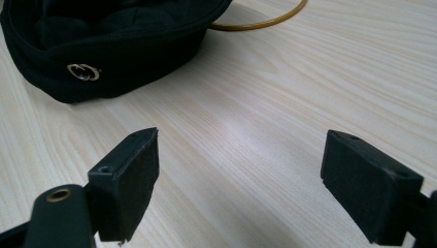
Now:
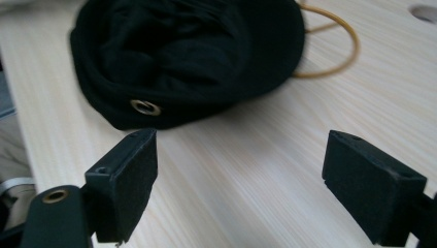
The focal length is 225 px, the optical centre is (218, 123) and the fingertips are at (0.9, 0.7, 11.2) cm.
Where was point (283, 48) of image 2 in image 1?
out of view
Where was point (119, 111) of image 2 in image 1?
[58, 82]
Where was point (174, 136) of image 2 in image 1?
[123, 102]
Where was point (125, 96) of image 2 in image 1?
[60, 62]
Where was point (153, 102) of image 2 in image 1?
[90, 64]
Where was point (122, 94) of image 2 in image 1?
[56, 60]
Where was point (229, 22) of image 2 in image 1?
out of view
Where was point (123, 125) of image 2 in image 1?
[67, 99]
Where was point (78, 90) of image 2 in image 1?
[18, 72]
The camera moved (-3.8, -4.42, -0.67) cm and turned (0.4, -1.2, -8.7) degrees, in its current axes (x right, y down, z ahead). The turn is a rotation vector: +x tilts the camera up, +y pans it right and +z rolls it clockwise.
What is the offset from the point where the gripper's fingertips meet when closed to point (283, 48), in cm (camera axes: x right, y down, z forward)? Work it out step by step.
Match in image 1: out of view, so can't triangulate
Estimated depth: about 19.8 cm
Right of the camera = (x - centre x) * depth / focal length = (283 - 218) * 19.8 / 225 = 5.7 cm
Down from the camera = (y - centre y) * depth / focal length = (48 - 123) * 19.8 / 225 = -6.6 cm
Offset = (right, down, depth) - fingertips = (5.7, -6.6, 19.8) - (0.9, 0.7, 11.2) = (4.8, -7.3, 8.6) cm
Between the fingers? no
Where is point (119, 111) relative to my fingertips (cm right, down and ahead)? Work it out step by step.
Match in image 1: (58, 82)
Lens distortion: small
Corrected for the turn = (58, 82) rotated by (-0.4, 1.2, 8.7) degrees = (73, 61)
Parallax in y = 61 - 111 = -50 px
Pixels from centre = 61 - 123 = -62 px
Depth = (focal length * move down - pixels from centre * move ahead) / parallax = (225 * (-4.42) - (-62) * (-0.67)) / (-50) = (-994.5 - 41.54) / (-50) = -1036.04 / (-50) = 20.7 cm
Right of the camera = (x - centre x) * depth / focal length = (119 - 218) * 20.7 / 225 = -9.1 cm
Down from the camera = (y - centre y) * depth / focal length = (111 - 123) * 20.7 / 225 = -1.1 cm
Offset = (right, down, depth) - fingertips = (-9.1, -1.1, 20.7) - (0.9, 0.7, 11.2) = (-10.0, -1.8, 9.5) cm
Between the fingers? no
